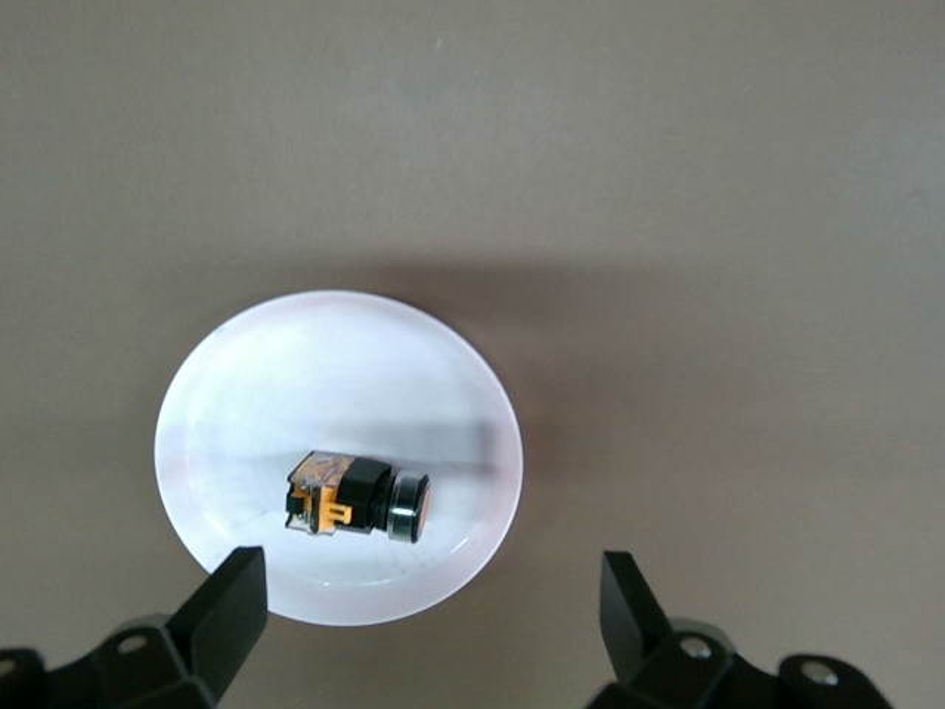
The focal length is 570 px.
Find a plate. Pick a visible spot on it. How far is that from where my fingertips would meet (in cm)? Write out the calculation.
Where the fingertips would meet: pixel (438, 565), depth ~ 16.4 cm
Plate: pixel (319, 370), depth ~ 29.1 cm
Ahead = object depth - fingertip depth = 29.1 - 16.4 = 12.7 cm
Right of the fingertips ~ -6.9 cm
Down from the fingertips ~ -5.3 cm
Straight-line distance = sqrt(ahead**2 + right**2 + down**2) = sqrt(12.7**2 + (-6.9)**2 + (-5.3)**2) = 15.4 cm
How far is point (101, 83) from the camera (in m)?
0.255
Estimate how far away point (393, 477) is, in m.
0.286
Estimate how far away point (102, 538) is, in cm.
31.2
